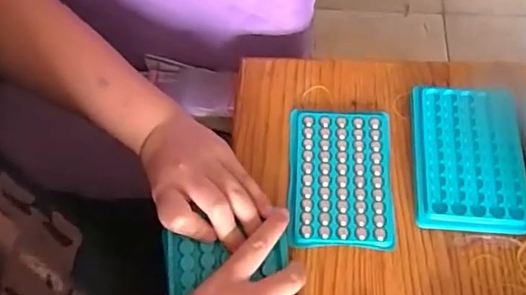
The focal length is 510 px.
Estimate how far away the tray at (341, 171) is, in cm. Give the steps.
Edges: (341, 112), (341, 245)
Real size ≈ 12.1 cm
Size in pixels = 245 − 112 = 133 px
Depth = focal length × real size ÷ size in pixels = 510 × 12.1 ÷ 133 = 46.4 cm
